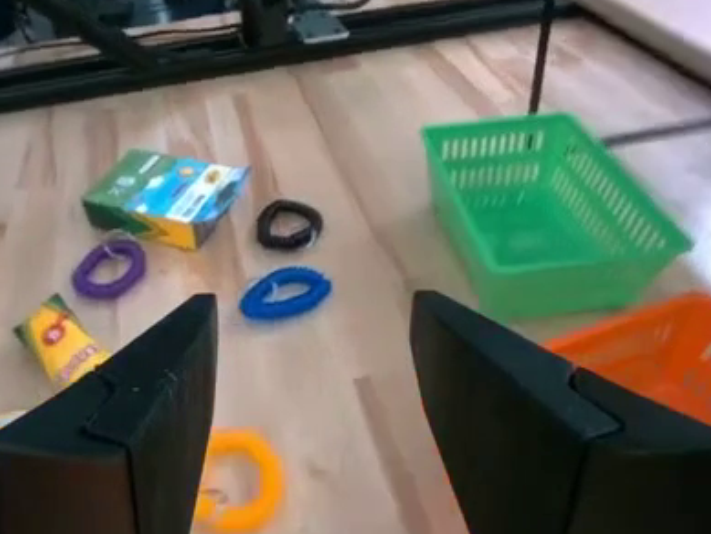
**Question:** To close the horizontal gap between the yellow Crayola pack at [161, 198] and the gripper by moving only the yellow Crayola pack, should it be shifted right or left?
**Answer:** Right.

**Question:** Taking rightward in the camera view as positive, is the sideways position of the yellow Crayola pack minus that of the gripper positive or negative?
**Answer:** Negative.

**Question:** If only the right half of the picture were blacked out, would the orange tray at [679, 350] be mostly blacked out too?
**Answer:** Yes.

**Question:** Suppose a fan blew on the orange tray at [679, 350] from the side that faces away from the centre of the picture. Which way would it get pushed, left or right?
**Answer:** Left.

